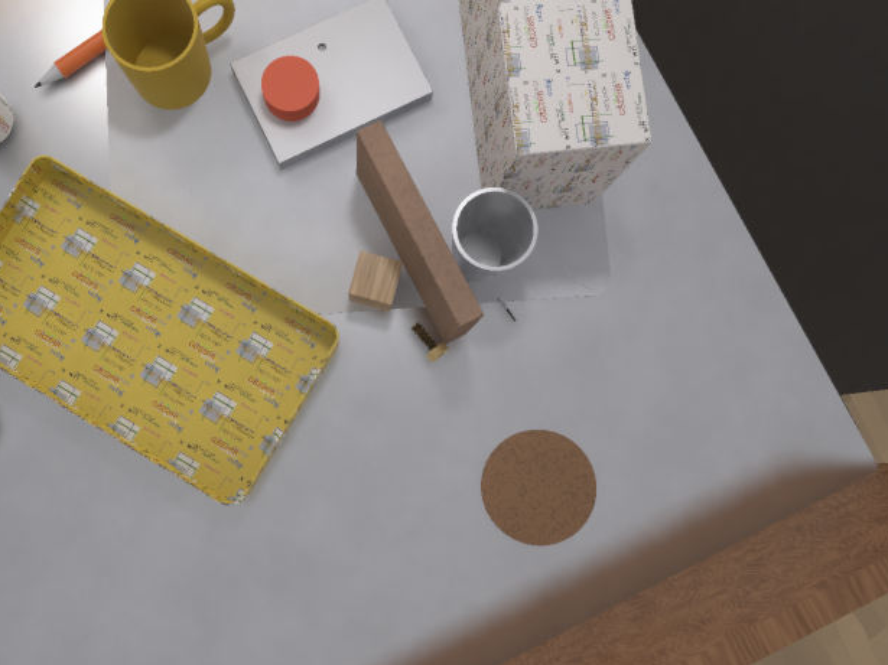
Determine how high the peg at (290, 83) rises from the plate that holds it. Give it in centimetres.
2

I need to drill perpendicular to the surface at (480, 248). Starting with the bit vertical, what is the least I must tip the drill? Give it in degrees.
0

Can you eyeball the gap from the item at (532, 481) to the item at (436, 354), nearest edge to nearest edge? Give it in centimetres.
9

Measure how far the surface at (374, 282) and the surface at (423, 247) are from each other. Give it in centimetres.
8

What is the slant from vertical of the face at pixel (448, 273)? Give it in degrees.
90

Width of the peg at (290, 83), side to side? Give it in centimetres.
5

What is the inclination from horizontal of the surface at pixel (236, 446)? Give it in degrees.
0

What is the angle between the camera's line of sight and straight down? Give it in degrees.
10

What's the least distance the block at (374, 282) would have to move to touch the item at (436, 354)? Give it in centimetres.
2

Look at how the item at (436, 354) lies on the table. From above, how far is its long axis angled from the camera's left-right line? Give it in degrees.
49

